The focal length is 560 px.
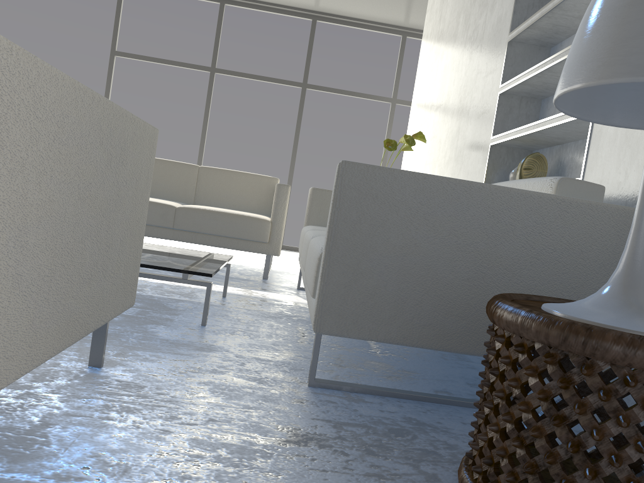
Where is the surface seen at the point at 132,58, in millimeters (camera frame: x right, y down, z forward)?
(-1945, -1880, 5721)

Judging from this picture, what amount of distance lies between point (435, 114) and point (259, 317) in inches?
93.1

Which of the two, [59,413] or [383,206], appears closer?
[59,413]

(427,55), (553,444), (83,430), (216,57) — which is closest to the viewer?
(83,430)

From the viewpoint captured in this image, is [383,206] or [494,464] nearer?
[494,464]

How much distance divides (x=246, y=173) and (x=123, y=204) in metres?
2.83

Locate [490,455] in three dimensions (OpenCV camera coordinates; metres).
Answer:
(0.28, 0.35, 0.92)

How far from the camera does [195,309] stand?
87.1 inches

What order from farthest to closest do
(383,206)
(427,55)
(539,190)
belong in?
(427,55) > (539,190) > (383,206)

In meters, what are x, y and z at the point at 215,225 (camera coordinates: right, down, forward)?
(-0.64, -0.10, 3.34)

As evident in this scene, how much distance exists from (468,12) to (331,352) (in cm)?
260

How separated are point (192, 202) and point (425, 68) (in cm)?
219

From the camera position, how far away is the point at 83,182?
2.97 ft

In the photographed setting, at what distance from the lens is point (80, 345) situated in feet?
4.94

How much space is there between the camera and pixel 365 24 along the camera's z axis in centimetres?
584

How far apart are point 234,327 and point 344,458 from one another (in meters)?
1.01

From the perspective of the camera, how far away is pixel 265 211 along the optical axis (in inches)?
156

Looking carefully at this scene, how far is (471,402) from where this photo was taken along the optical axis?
149 centimetres

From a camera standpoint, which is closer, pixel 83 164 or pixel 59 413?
pixel 83 164

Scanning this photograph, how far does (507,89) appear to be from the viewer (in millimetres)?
2614

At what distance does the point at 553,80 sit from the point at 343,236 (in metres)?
1.53

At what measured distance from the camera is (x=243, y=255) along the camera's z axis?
15.5 feet

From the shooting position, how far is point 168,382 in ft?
4.34
